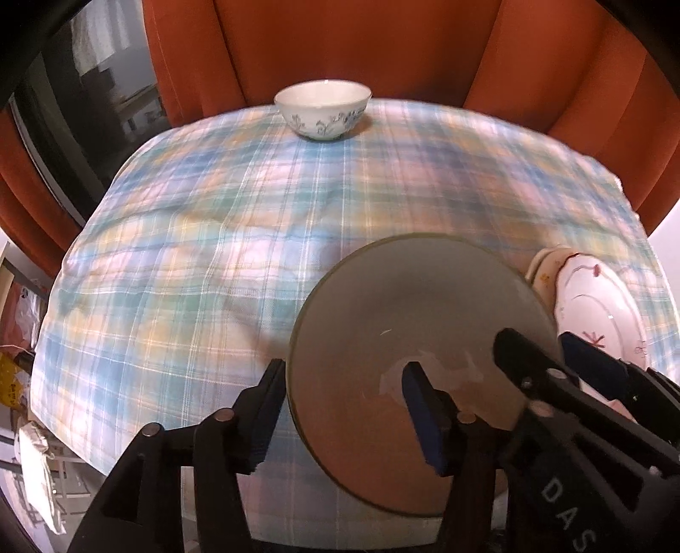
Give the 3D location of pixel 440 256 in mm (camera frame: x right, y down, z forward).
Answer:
(49, -20, 123)

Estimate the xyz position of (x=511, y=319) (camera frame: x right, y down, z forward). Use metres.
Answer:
(0.088, 0.012, 0.116)

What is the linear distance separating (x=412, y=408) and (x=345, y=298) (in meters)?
0.06

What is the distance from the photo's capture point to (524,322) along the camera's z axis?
0.364 feet

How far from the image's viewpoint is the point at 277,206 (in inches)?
10.04

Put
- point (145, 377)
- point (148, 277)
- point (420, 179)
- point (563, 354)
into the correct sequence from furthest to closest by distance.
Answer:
point (420, 179)
point (148, 277)
point (145, 377)
point (563, 354)

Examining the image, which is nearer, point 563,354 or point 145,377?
point 563,354

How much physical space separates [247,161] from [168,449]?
1.106ft

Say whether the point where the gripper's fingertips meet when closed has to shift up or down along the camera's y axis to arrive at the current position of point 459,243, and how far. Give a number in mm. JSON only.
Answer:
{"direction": "up", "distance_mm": 61}

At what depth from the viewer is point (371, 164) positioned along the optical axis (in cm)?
29.0

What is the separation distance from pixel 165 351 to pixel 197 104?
0.50m

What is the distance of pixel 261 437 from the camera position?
74mm

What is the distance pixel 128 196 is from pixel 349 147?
0.35m

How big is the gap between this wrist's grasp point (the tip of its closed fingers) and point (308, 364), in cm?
3.2

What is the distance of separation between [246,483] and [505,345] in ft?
0.60

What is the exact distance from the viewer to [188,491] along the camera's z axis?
131mm

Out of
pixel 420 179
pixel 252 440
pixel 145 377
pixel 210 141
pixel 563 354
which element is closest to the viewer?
pixel 252 440

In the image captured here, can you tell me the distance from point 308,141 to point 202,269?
23.2cm

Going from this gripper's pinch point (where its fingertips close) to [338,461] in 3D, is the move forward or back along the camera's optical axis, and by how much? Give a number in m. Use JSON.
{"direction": "back", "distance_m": 0.044}

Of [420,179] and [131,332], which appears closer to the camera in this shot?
[131,332]

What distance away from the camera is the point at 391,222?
24.4cm

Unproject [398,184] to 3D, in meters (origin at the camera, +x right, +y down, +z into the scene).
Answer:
(0.062, -0.126, 0.272)

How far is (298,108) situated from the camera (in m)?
0.24

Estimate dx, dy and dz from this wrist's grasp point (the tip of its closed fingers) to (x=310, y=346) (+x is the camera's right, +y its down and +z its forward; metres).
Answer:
(-0.013, -0.014, -0.024)

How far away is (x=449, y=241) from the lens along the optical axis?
120mm

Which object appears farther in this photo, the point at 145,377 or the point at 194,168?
the point at 194,168

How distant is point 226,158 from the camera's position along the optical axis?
30.7cm
